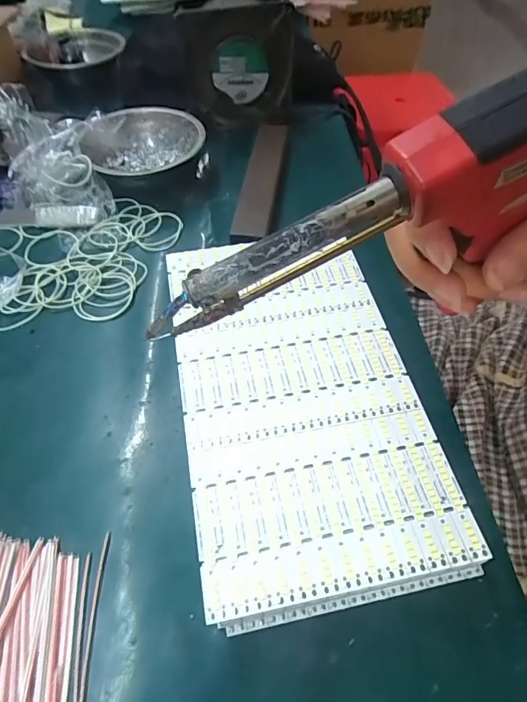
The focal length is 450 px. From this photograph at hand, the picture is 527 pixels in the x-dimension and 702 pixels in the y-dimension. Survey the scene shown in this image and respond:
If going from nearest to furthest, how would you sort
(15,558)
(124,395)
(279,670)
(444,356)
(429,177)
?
(429,177) → (279,670) → (15,558) → (124,395) → (444,356)

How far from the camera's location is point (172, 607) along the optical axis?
0.780ft

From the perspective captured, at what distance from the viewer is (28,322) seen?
1.161 ft

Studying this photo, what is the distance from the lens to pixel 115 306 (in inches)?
14.39

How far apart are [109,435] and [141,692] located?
0.14m

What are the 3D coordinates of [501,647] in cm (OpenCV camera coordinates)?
(12.1, 15.1, 22.8)

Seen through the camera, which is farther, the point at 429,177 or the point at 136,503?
the point at 136,503

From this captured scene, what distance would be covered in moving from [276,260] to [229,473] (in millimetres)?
135

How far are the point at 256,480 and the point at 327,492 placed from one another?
1.55 inches

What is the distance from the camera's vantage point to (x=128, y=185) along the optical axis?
429 millimetres

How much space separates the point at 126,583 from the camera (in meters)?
0.25

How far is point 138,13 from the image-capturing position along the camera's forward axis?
0.71m

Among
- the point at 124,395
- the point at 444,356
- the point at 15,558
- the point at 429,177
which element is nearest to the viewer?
the point at 429,177

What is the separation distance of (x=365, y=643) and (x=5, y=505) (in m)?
0.22

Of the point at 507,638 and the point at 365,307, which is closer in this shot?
the point at 507,638

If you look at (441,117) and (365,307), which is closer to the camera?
(441,117)

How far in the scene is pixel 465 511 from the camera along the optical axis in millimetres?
235

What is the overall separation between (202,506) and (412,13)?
1.60m

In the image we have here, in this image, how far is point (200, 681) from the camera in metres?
0.22

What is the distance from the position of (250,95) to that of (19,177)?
0.26 m

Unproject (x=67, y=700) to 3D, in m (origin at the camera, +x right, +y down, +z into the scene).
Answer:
(-0.093, 0.167, 0.213)

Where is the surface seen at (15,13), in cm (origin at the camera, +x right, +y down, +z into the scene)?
(-27.5, -37.4, 49.5)

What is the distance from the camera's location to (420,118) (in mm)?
1330
